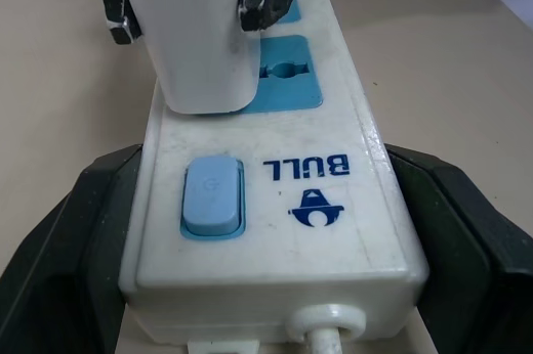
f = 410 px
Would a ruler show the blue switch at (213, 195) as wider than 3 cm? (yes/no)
No.

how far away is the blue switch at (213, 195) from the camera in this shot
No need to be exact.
3 in or so.

